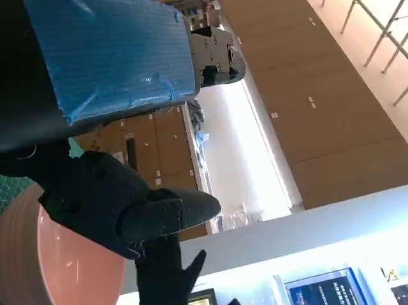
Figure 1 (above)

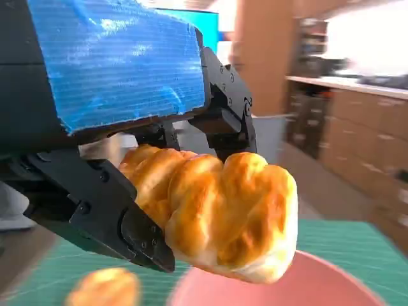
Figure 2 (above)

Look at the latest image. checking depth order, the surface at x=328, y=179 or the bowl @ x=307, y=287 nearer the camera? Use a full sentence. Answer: Between the surface at x=328, y=179 and the bowl @ x=307, y=287, the one that comes first in depth is the bowl @ x=307, y=287.
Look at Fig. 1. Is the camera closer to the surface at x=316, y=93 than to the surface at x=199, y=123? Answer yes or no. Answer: yes
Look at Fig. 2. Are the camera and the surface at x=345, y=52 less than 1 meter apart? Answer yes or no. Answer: no
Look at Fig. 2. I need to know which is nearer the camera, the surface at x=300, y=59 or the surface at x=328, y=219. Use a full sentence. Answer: Of the surface at x=300, y=59 and the surface at x=328, y=219, nearest the camera position is the surface at x=328, y=219.
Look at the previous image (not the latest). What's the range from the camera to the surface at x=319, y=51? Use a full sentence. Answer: The surface at x=319, y=51 has a depth from the camera of 2.19 meters.
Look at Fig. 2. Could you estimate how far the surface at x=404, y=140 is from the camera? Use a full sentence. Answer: The depth at the surface at x=404, y=140 is 1.65 meters.
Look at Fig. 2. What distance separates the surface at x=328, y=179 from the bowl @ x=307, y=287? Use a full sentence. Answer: Measured in 3D, the distance from the surface at x=328, y=179 to the bowl @ x=307, y=287 is 2.23 meters.
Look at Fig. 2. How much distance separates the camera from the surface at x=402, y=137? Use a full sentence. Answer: The surface at x=402, y=137 is at a depth of 1.67 meters.
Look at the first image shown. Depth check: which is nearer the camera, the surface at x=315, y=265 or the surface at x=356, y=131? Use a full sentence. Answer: Between the surface at x=315, y=265 and the surface at x=356, y=131, the one that comes first in depth is the surface at x=315, y=265.
